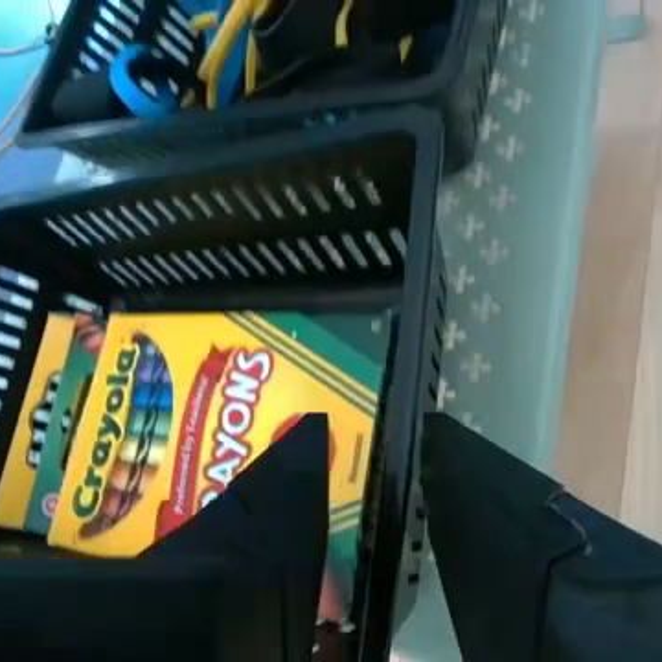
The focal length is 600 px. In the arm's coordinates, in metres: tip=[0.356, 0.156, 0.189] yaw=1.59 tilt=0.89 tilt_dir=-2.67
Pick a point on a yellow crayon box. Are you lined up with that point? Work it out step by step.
Yellow crayon box: at (208, 383)
Spot straight below the gripper: (549, 536)
Offset right in the picture ≈ -0.056 m
Offset up in the picture ≈ 0.028 m
Picture right, in the arm's axes = (cos(yaw), sin(yaw)) = (cos(1.59), sin(1.59)) = (-0.019, 1.000)
Picture up, in the arm's axes = (-sin(yaw), cos(yaw)) = (-1.000, -0.019)
Move = offset right * picture right + offset up * picture up = -0.056 * (-0.019, 1.000) + 0.028 * (-1.000, -0.019) = (-0.027, -0.057) m
New position = tip + move = (0.356, 0.156) + (-0.027, -0.057) = (0.329, 0.099) m
Length of the move = sqrt((-0.027)^2 + (-0.057)^2) = 0.063 m
Lined up (within 0.02 m)? 0.063 >= 0.02, so no
